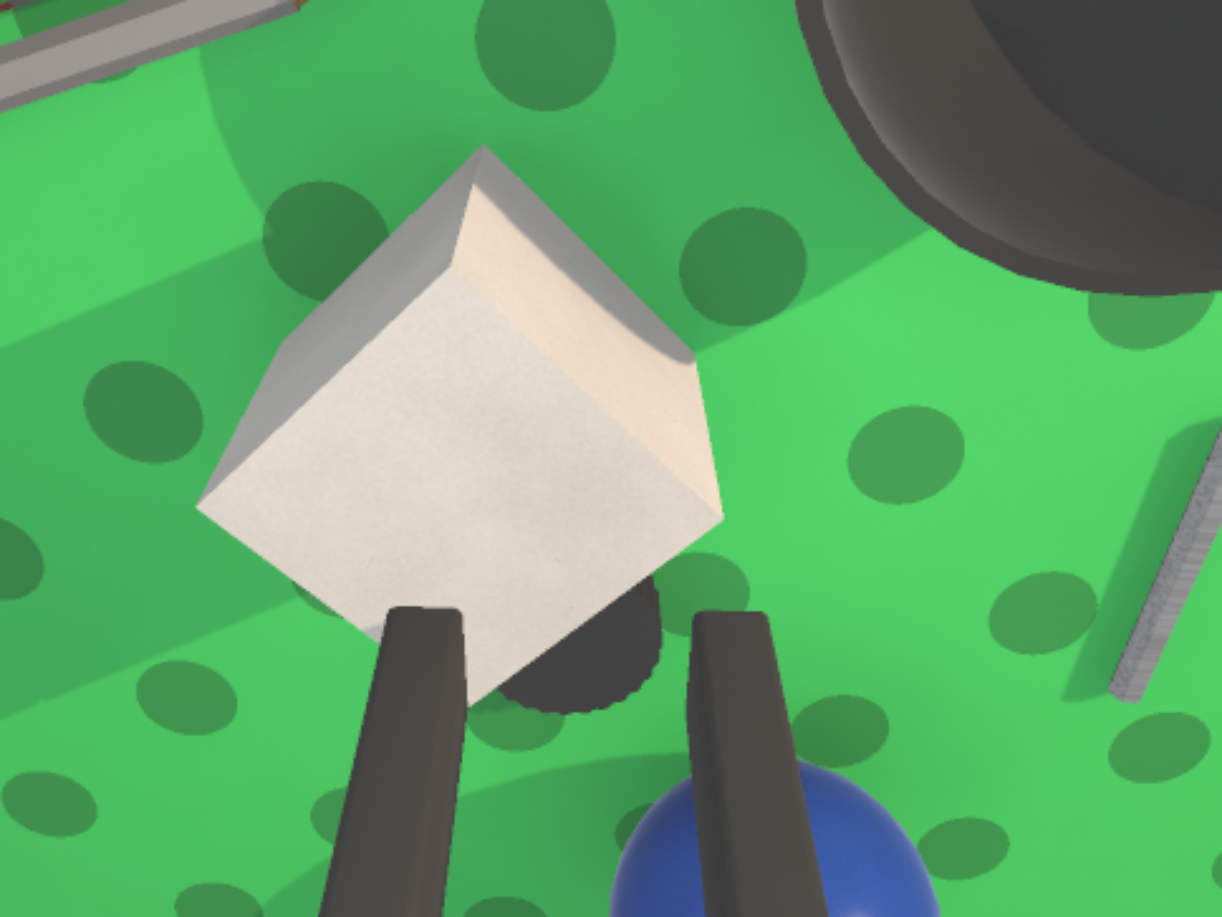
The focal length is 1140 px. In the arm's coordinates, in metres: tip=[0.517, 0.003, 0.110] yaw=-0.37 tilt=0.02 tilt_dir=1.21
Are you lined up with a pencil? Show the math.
Pencil: at (137, 34)
Going straight down, the gripper lands at: (578, 557)
Error right in the picture ≈ -0.066 m
Error up in the picture ≈ 0.061 m
Picture right, in the arm's axes = (cos(yaw), sin(yaw)) = (cos(-0.37), sin(-0.37)) = (0.932, -0.362)
Picture up, in the arm's axes = (-sin(yaw), cos(yaw)) = (0.362, 0.932)
Move = error right * picture right + error up * picture up = -0.066 * (0.932, -0.362) + 0.061 * (0.362, 0.932) = (-0.039, 0.081) m
New position = tip + move = (0.517, 0.003) + (-0.039, 0.081) = (0.478, 0.084) m
Distance to move = sqrt((-0.039)^2 + 0.081^2) = 0.090 m
Lined up (within 0.02 m)? 0.090 >= 0.02, so no
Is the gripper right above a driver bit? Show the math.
Driver bit: at (1172, 582)
Going straight down, the gripper lands at: (578, 557)
Error right in the picture ≈ 0.115 m
Error up in the picture ≈ -0.038 m
Picture right, in the arm's axes = (cos(yaw), sin(yaw)) = (cos(-0.37), sin(-0.37)) = (0.932, -0.362)
Picture up, in the arm's axes = (-sin(yaw), cos(yaw)) = (0.362, 0.932)
Move = error right * picture right + error up * picture up = 0.115 * (0.932, -0.362) + (-0.038) * (0.362, 0.932) = (0.093, -0.077) m
New position = tip + move = (0.517, 0.003) + (0.093, -0.077) = (0.610, -0.074) m
Distance to move = sqrt(0.093^2 + (-0.077)^2) = 0.121 m
Lined up (within 0.02 m)? 0.121 >= 0.02, so no
